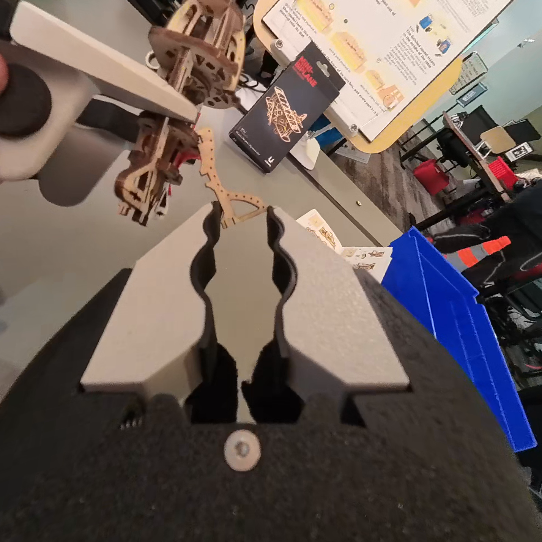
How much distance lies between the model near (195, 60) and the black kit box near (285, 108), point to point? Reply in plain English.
About 16.0 inches apart.
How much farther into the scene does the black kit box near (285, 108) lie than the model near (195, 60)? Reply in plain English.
About 14.2 inches.
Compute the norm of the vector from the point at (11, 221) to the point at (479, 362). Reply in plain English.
I get 26.9 inches.
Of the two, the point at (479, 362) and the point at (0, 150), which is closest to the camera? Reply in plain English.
The point at (0, 150) sits closer.
